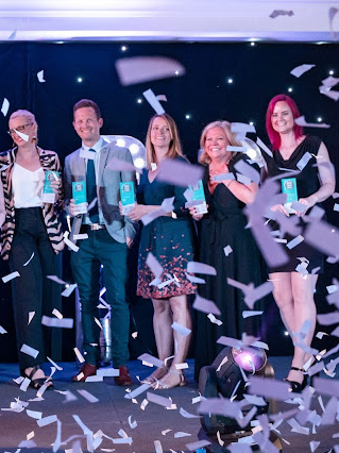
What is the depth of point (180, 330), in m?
4.60
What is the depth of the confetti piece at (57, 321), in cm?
559.0
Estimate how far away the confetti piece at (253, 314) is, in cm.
441.8
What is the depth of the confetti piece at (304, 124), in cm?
593.4
